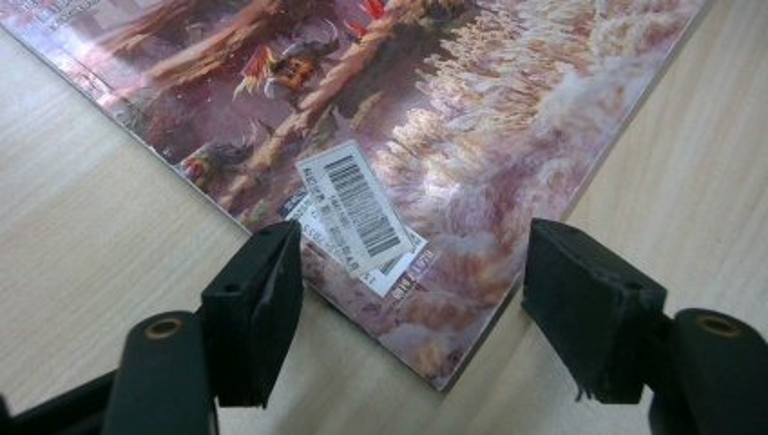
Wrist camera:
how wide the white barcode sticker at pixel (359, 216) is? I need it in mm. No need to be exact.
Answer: 18
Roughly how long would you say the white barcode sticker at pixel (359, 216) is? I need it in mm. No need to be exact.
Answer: 37
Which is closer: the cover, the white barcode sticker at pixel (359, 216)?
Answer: white barcode sticker
